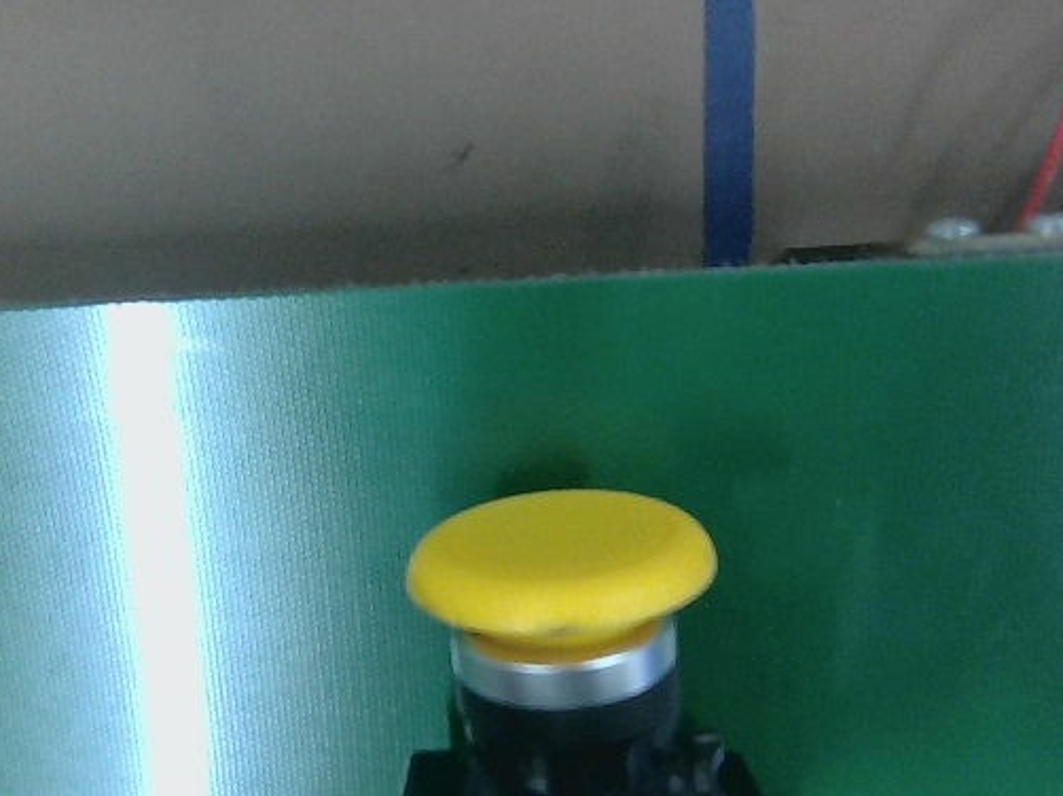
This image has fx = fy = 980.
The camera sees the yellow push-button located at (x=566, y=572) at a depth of 12 centimetres.
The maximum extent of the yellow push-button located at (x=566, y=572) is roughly 4 centimetres.
